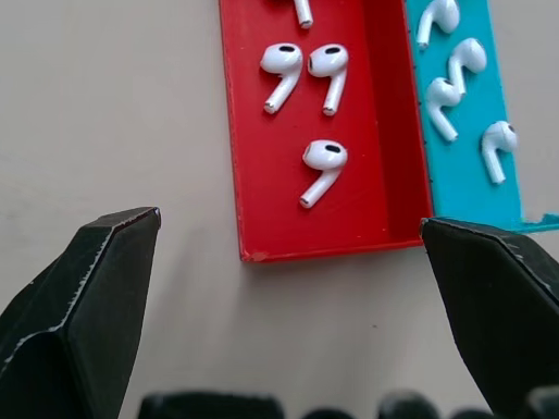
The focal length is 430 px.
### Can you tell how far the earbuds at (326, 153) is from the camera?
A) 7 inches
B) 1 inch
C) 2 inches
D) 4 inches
A

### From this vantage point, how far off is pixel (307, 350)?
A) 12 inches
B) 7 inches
B

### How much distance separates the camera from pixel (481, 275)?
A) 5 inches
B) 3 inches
B

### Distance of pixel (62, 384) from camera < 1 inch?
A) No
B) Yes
A

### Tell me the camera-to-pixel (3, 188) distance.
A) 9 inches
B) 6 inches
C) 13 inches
B

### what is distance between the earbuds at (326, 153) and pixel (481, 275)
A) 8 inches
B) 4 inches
B

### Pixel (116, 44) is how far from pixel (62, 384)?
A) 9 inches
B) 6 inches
B

